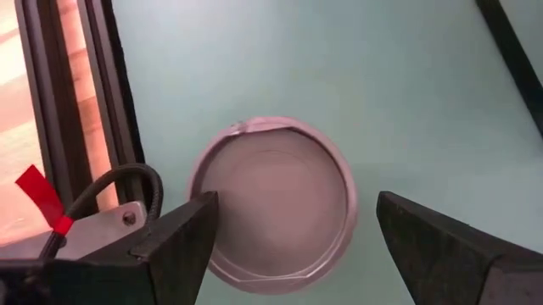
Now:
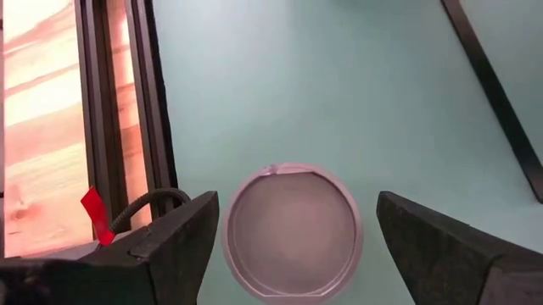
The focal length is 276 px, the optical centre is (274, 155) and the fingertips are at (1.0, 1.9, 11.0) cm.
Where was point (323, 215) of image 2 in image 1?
[309, 183]
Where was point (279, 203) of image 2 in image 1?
[253, 169]
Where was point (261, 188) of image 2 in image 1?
[230, 151]
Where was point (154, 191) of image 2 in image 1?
[118, 167]
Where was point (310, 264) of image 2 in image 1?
[293, 241]
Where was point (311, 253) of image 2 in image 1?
[295, 229]
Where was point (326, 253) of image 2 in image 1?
[312, 227]
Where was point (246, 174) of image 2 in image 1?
[212, 136]
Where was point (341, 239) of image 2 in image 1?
[331, 212]
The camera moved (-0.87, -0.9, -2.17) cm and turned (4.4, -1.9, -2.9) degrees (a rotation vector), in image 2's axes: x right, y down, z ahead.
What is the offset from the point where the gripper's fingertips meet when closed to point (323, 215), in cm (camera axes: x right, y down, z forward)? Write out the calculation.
Match in image 1: (309, 183)
Lens distortion: small
With the camera's turn undone = (309, 183) rotated by (-4.4, 1.9, 2.9) degrees = (317, 207)
Disparity in y = 207 - 215 = -8 px, too small to triangulate
Depth by eye ≈ 11.7 cm
Right of the camera = (x - centre x) * depth / focal length = (323 - 274) * 11.7 / 276 = 2.1 cm
Down from the camera = (y - centre y) * depth / focal length = (215 - 155) * 11.7 / 276 = 2.5 cm
From the fingertips = (right, down, depth) - fingertips = (2.1, 2.5, 11.7) - (1.0, 1.9, 11.0) = (1.1, 0.6, 0.7) cm
Would the fingertips close on that exact spot? yes
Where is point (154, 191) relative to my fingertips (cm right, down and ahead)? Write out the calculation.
Match in image 1: (118, 167)
Lens distortion: small
With the camera's turn undone = (118, 167) rotated by (-4.4, 1.9, 2.9) degrees = (128, 180)
Disparity in x = 128 - 154 = -26 px
Pixels from centre = 128 - 274 = -146 px
Depth = (focal length * move right - pixels from centre * move ahead) / disparity = (276 * (-0.87) - (-146) * (-2.17)) / (-26) = (-240.12 - 316.82) / (-26) = -556.94 / (-26) = 21.4 cm
Right of the camera = (x - centre x) * depth / focal length = (154 - 274) * 21.4 / 276 = -9.3 cm
Down from the camera = (y - centre y) * depth / focal length = (191 - 155) * 21.4 / 276 = 2.8 cm
From the fingertips = (right, down, depth) - fingertips = (-9.3, 2.8, 21.4) - (1.0, 1.9, 11.0) = (-10.3, 0.9, 10.4) cm
Would the fingertips close on that exact spot? no
